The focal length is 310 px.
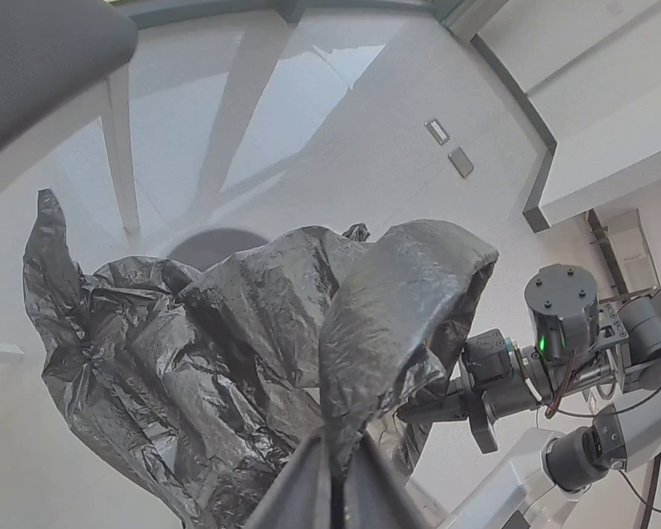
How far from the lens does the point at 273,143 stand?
78.7 centimetres

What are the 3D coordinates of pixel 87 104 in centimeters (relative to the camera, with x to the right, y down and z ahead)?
(-23.4, -15.5, 22.9)

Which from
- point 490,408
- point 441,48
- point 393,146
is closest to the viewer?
point 490,408

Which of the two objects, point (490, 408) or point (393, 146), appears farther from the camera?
point (393, 146)

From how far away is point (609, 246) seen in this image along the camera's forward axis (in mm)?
1985

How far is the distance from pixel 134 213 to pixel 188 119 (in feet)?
1.049

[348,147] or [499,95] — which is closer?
[348,147]

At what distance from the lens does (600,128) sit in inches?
63.08

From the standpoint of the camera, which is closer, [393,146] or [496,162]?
[393,146]

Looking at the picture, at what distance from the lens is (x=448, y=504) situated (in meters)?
0.735

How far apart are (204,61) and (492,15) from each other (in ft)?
6.727

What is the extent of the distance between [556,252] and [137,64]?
2.068 metres

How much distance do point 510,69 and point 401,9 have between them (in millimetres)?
1070

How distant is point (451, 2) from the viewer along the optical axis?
1.680 metres

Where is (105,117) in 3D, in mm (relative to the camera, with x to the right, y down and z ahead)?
(-249, -163, 278)

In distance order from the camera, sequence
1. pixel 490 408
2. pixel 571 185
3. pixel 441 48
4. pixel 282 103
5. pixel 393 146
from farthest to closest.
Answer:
pixel 441 48
pixel 571 185
pixel 393 146
pixel 282 103
pixel 490 408

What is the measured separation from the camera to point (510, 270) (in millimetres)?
1202

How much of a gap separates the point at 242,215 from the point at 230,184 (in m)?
0.083

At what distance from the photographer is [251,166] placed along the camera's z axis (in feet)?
2.410

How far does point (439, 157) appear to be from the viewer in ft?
3.812

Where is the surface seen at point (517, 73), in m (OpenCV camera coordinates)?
(1.453, -1.478, 1.943)

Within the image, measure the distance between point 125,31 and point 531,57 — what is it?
8.834ft

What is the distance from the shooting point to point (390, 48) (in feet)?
4.188
